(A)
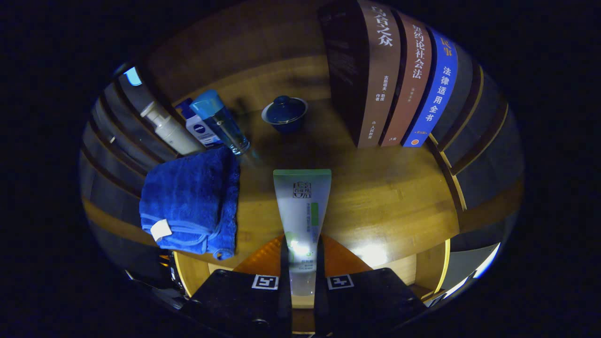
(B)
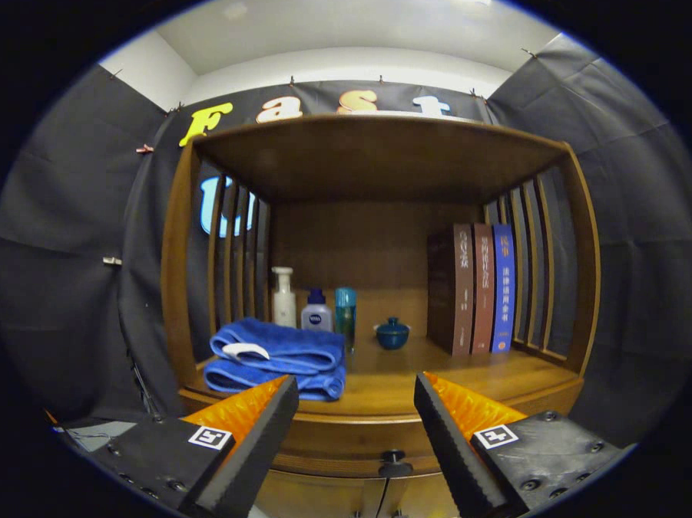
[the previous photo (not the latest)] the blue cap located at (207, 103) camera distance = 14 centimeters
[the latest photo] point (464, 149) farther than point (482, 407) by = 22 centimeters
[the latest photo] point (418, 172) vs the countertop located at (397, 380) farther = point (418, 172)
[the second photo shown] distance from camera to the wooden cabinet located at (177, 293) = 26 centimeters
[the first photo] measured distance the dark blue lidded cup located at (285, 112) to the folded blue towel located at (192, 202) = 20 centimeters
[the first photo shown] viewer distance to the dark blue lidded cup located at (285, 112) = 22 centimeters
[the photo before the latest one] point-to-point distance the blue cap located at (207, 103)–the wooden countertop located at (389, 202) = 28 centimeters
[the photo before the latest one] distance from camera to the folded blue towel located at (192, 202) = 15 centimeters
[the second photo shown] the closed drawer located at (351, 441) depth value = 20 centimeters
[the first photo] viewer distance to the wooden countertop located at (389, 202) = 18 centimeters
